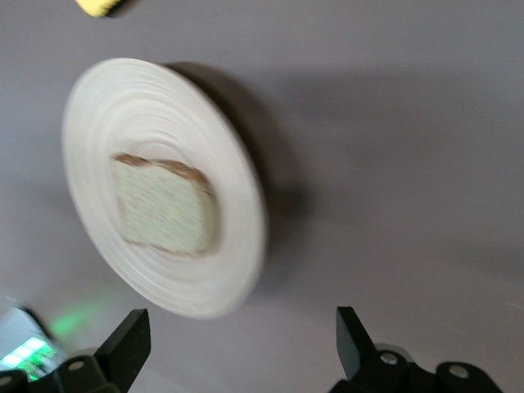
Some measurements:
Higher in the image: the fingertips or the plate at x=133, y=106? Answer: the plate at x=133, y=106
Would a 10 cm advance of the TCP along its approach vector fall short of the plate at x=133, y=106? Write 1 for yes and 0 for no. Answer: 1
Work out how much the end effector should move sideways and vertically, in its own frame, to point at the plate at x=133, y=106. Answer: left by 12.5 cm and up by 13.5 cm
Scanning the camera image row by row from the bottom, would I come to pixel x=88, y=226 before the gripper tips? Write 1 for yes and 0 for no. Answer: 0
